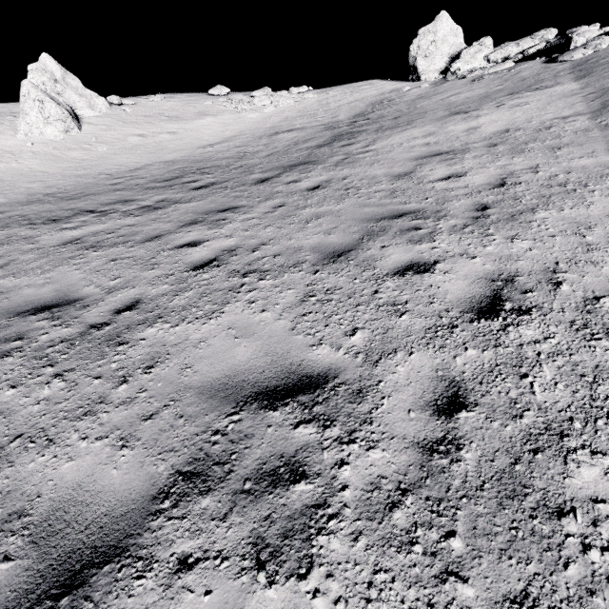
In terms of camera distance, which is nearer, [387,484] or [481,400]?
[387,484]

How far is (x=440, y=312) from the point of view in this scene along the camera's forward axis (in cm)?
325

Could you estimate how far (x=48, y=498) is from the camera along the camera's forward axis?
2.18m

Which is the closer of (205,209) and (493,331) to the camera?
(493,331)

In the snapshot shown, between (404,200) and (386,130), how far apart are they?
7411 millimetres

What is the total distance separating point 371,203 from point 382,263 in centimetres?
261

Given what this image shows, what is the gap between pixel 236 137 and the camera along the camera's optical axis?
1642cm

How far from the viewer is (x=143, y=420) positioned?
265 centimetres

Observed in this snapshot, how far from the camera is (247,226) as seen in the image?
6.22 m

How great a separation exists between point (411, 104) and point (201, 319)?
16262mm

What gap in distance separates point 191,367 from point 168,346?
1.68 ft

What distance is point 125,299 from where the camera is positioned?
444cm

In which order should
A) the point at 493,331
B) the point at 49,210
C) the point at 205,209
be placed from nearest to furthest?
the point at 493,331 → the point at 205,209 → the point at 49,210

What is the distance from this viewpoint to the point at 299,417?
8.18 feet

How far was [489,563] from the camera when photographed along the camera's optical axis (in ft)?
5.33

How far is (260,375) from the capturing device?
2.90 metres

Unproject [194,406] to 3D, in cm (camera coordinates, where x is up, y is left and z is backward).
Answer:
(-91, 98, -271)

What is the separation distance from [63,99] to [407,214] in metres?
22.4

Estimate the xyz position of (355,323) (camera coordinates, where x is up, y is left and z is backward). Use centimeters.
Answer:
(-20, -55, -330)

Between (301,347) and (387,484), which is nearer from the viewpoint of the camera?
(387,484)

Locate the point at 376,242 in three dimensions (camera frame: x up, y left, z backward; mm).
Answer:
(973, -1122, -4754)

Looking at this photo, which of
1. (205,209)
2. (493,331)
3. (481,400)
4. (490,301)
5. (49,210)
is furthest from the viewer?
(49,210)

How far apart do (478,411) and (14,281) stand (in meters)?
7.33
